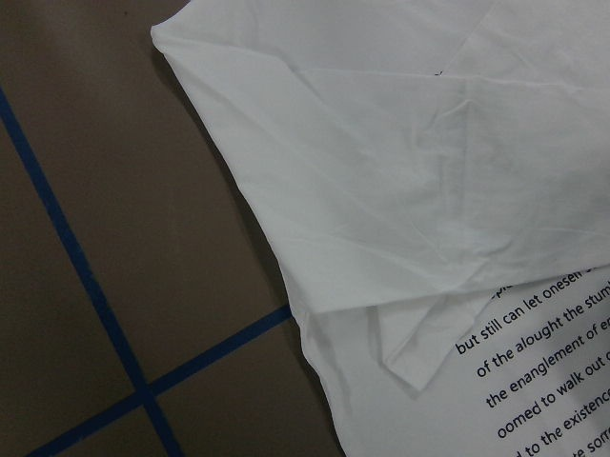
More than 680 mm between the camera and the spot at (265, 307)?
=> no
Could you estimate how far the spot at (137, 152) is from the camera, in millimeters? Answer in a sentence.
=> The spot at (137, 152) has a depth from the camera of 351 mm.
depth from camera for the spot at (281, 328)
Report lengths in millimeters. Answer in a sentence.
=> The spot at (281, 328) is at a depth of 332 mm.
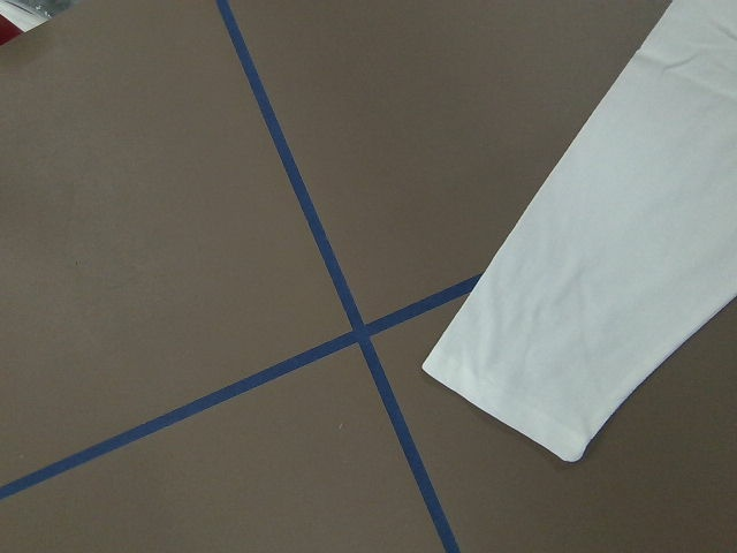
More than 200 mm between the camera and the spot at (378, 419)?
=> yes
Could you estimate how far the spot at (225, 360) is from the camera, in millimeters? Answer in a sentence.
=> The spot at (225, 360) has a depth from the camera of 439 mm.
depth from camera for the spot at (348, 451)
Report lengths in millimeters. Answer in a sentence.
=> The spot at (348, 451) is at a depth of 413 mm.
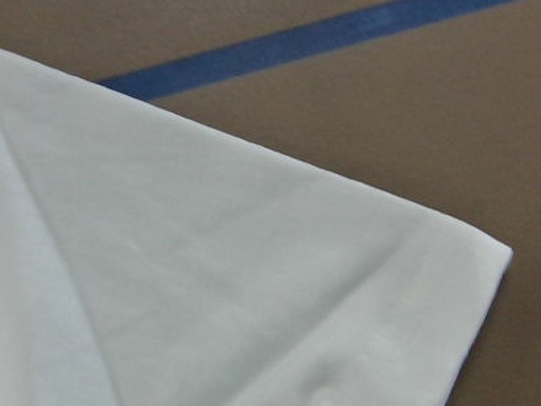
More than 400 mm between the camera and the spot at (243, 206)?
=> no
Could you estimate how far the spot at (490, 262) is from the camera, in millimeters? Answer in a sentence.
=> The spot at (490, 262) has a depth from the camera of 172 mm.
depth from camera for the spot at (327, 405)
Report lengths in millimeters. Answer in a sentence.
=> The spot at (327, 405) is at a depth of 164 mm.
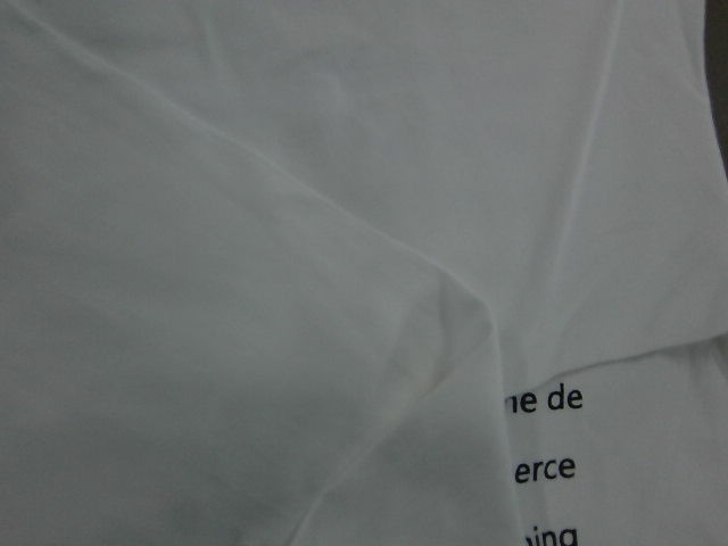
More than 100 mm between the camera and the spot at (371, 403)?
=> yes
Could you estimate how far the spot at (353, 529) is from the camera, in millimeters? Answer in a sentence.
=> The spot at (353, 529) has a depth from the camera of 152 mm.
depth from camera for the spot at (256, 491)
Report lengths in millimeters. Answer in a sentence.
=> The spot at (256, 491) is at a depth of 146 mm.
